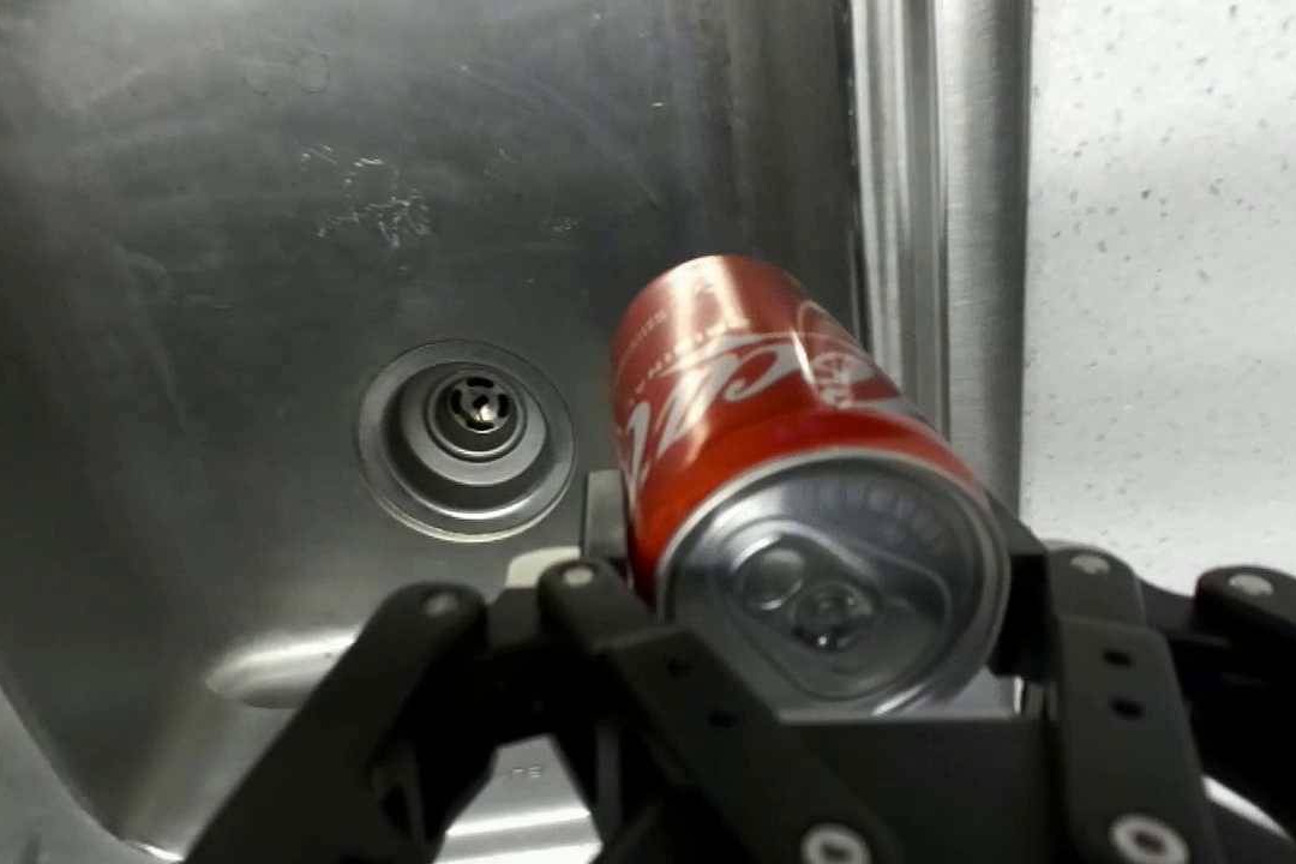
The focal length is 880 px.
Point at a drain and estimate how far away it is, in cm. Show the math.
Location: (467, 445)
Endpoints: (358, 440), (573, 440)
Span in the image = 573 - 358 = 215 px
Real span ≈ 10.9 cm
Depth = focal length * real span / span in the image = 880 * 10.9 / 215 = 44.6 cm
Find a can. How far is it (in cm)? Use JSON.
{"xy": [819, 553], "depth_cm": 13.3}
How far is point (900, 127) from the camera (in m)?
0.267
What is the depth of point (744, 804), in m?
0.075
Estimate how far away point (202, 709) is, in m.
0.451
